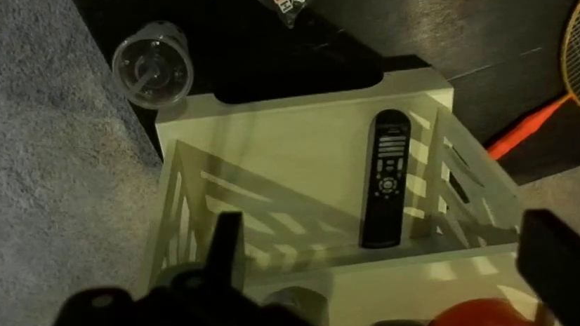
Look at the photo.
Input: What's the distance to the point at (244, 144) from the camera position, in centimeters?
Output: around 72.8 cm
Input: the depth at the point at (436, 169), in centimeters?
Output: around 74.3 cm
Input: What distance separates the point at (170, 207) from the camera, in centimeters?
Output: around 61.2 cm
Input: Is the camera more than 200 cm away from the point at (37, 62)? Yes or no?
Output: no
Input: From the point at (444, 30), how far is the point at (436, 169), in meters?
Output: around 0.205 m
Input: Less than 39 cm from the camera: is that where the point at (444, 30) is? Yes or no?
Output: no
